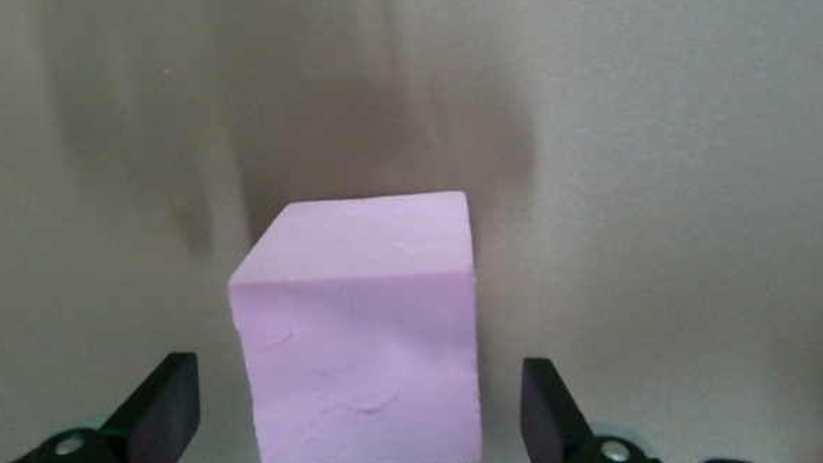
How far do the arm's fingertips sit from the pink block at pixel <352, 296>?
44 mm

